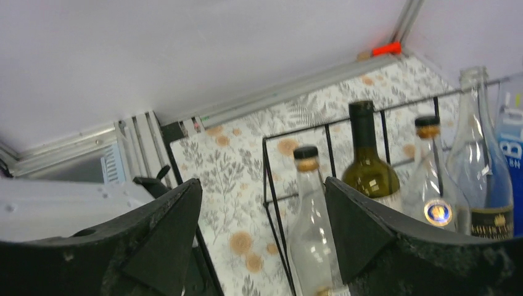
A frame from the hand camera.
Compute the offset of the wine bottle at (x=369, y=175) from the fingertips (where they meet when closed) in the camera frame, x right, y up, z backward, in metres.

(0.133, -0.012, -0.184)

